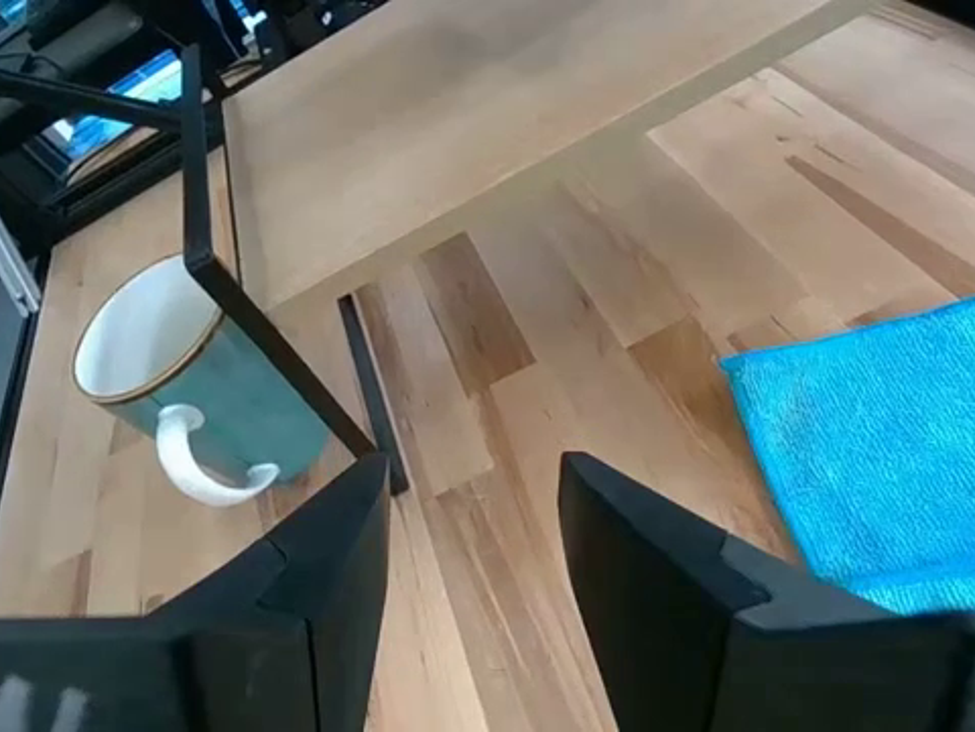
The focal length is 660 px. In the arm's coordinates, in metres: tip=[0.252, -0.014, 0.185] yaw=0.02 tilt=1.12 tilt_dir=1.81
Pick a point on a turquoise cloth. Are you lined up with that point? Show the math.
Turquoise cloth: pixel (898, 409)
Going straight down, the gripper lands at: (663, 730)
Gap right in the image: about 0.121 m
Gap up in the image: about 0.107 m
Image right, in the arm's axes = (cos(yaw), sin(yaw)) = (cos(0.02), sin(0.02)) = (1.000, 0.020)
Image up, in the arm's axes = (-sin(yaw), cos(yaw)) = (-0.020, 1.000)
Move = gap right * image right + gap up * image up = 0.121 * (1.000, 0.020) + 0.107 * (-0.020, 1.000) = (0.119, 0.109) m
Target = tip + move = (0.252, -0.014) + (0.119, 0.109) = (0.371, 0.095) m
Distance to move = sqrt(0.119^2 + 0.109^2) = 0.161 m
Lined up (within 0.02 m)? 0.161 >= 0.02, so no
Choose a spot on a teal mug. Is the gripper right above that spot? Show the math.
Teal mug: pixel (175, 373)
Going straight down, the gripper lands at: (663, 730)
Gap right in the image: about -0.166 m
Gap up in the image: about 0.137 m
Image right, in the arm's axes = (cos(yaw), sin(yaw)) = (cos(0.02), sin(0.02)) = (1.000, 0.020)
Image up, in the arm's axes = (-sin(yaw), cos(yaw)) = (-0.020, 1.000)
Move = gap right * image right + gap up * image up = -0.166 * (1.000, 0.020) + 0.137 * (-0.020, 1.000) = (-0.169, 0.134) m
Target = tip + move = (0.252, -0.014) + (-0.169, 0.134) = (0.083, 0.120) m
Distance to move = sqrt((-0.169)^2 + 0.134^2) = 0.216 m
Lined up (within 0.02 m)? 0.216 >= 0.02, so no
